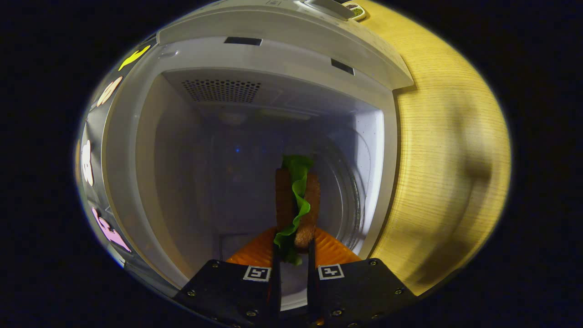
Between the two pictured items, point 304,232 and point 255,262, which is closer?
point 255,262

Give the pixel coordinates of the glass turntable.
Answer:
(357, 196)

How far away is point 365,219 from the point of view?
0.130 m

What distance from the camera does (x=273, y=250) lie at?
0.087 meters

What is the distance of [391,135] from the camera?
0.116m

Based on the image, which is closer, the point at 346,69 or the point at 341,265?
the point at 341,265

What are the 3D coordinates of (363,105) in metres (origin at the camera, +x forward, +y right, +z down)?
(0.104, 0.062, -0.060)

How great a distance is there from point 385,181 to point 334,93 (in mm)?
102

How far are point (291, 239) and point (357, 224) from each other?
8.1 cm

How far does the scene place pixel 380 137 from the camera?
115 mm

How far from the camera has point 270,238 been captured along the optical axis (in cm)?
10.6

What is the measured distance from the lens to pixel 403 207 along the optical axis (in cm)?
12.9

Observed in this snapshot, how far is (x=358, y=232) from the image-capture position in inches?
5.36

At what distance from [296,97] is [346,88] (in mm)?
42

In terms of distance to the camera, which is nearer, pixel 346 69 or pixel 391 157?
pixel 346 69

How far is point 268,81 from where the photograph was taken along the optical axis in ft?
0.252

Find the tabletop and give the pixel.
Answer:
[446,159]

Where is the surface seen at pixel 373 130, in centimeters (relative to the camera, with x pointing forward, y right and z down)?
(11.9, 7.8, -4.0)

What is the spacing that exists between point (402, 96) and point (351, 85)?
0.323ft
